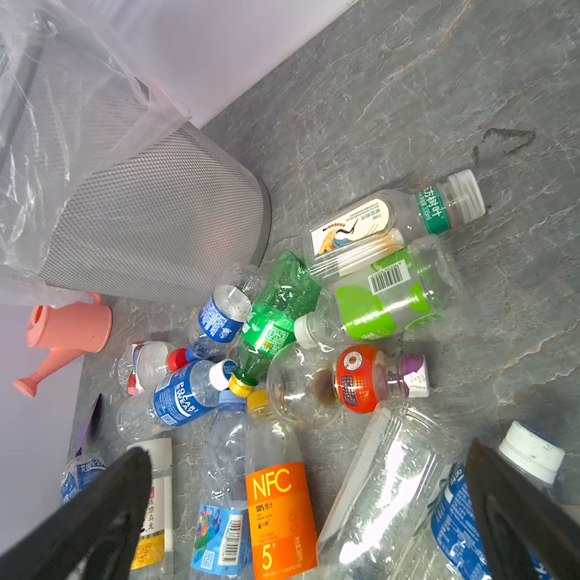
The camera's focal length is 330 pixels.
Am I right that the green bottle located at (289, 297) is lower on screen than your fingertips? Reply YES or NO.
NO
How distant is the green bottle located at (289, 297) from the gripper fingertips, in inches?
10.0 in
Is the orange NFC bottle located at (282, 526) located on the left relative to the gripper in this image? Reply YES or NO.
YES
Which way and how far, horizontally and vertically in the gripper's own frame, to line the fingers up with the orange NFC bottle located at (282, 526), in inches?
Left 0.8 in, down 8.4 in
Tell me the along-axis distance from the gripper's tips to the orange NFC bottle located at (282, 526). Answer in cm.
9.8 cm
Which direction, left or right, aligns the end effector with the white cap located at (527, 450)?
Right
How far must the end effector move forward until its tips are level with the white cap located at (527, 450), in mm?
71 mm
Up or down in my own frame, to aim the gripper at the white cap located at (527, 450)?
Down
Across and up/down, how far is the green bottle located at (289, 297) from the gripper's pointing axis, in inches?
Left 0.7 in, down 3.3 in
